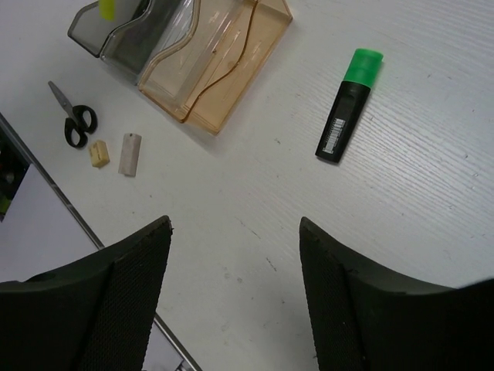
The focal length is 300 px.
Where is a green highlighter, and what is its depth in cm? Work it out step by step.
Location: (363, 71)
Edge pixels: (325, 159), (371, 50)
Size in pixels = √((371 - 325)² + (159 - 50)²) = 118 px
Physical size ≈ 10.4 cm
Depth = focal length · physical size / size in pixels = 300 · 10.4 / 118 = 26.4 cm
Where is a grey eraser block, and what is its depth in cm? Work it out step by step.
Location: (131, 146)
Edge pixels: (126, 174), (133, 133)
Size in pixels = √((133 - 126)² + (174 - 133)²) = 42 px
Physical size ≈ 5.4 cm
Depth = focal length · physical size / size in pixels = 300 · 5.4 / 42 = 38.6 cm
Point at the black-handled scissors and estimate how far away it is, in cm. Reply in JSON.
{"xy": [76, 123], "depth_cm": 45.2}
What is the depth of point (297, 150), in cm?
30.4
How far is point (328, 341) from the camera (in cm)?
9.6
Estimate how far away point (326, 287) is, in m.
0.099
